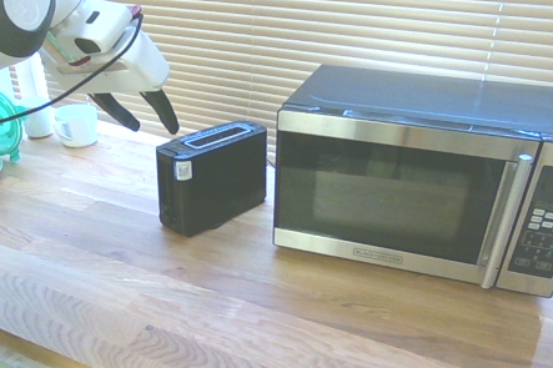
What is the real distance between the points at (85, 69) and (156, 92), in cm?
9.8
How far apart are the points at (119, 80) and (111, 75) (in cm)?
1.1
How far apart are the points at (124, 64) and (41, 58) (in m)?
0.147
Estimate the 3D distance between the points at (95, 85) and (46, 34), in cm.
16.8
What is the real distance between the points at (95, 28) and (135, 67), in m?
0.062
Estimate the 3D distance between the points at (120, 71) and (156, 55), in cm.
5.4
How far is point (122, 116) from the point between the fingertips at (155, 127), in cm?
5.2
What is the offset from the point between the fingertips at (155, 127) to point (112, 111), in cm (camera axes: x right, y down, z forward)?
-6.2, -2.2, -1.4
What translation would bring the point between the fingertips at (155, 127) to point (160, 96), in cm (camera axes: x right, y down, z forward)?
2.2, -2.9, -7.9
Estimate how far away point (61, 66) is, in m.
0.684
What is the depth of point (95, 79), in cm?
67.2
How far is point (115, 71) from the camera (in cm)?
63.6
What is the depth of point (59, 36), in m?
0.582
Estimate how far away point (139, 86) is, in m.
0.644
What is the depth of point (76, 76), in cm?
68.6
